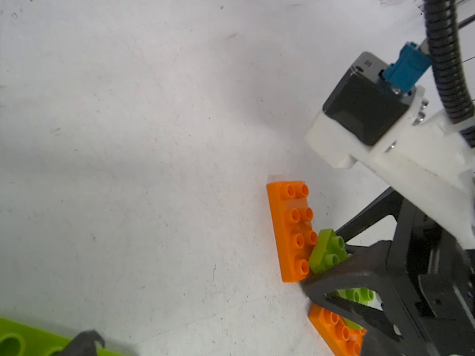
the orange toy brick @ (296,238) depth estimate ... 20.9 cm
